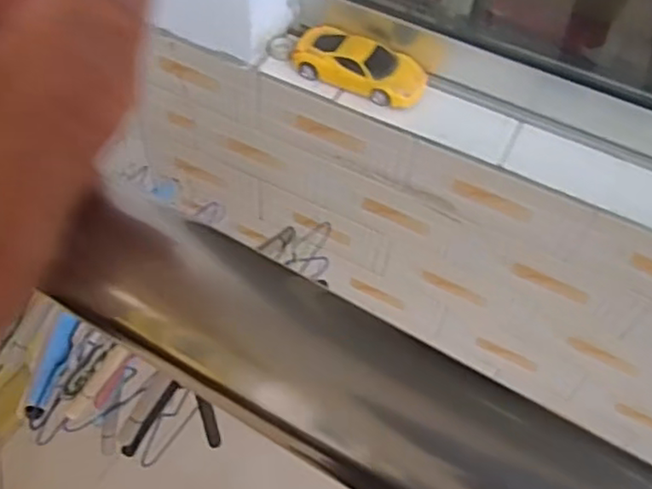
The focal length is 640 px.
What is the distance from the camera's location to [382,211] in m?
1.06

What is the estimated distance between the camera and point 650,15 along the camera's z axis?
180.3 cm

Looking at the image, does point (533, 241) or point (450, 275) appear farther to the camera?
point (450, 275)

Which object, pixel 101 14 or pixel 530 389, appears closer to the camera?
pixel 101 14

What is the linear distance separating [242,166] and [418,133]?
37.6 cm

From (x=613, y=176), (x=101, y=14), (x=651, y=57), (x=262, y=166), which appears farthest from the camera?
(x=651, y=57)

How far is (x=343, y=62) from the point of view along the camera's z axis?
0.93 m

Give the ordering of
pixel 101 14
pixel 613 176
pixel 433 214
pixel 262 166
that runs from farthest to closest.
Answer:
pixel 262 166 → pixel 433 214 → pixel 613 176 → pixel 101 14

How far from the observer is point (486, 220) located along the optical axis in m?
0.96

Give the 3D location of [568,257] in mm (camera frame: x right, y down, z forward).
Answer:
(355, 19, 941)

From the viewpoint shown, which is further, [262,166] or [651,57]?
[651,57]

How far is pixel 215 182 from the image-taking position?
1.22m

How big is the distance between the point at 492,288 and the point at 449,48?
39.4 centimetres

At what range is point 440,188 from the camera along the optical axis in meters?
0.95

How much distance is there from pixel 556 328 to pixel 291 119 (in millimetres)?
554

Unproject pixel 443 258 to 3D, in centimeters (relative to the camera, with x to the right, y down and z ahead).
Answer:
(19.7, 2.3, 107.5)

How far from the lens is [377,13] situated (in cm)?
95.9

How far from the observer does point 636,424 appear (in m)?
1.15

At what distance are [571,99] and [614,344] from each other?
1.315 ft

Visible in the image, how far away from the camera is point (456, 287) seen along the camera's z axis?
43.84 inches

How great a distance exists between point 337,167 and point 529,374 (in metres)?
0.54

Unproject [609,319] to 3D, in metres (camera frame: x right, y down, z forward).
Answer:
(0.441, 0.117, 0.999)

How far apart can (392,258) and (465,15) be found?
1.382 feet
